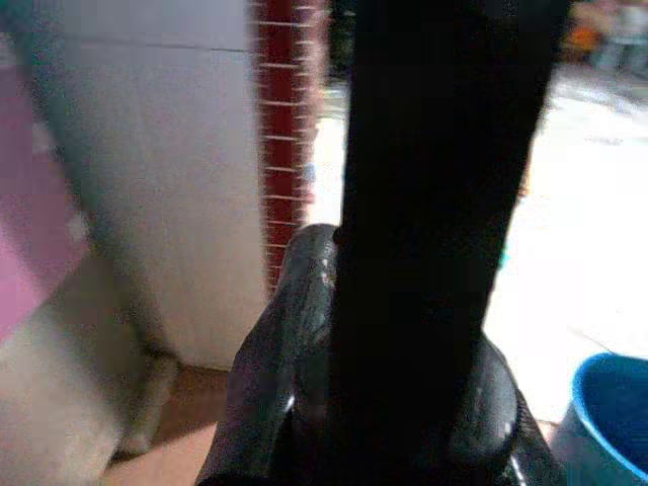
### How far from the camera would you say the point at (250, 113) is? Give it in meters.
0.575

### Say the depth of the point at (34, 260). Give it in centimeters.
52.5

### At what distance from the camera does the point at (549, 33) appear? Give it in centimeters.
3.4

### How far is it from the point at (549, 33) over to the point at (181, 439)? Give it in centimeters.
97.2

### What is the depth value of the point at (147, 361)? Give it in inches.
34.9

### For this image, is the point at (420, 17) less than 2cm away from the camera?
no

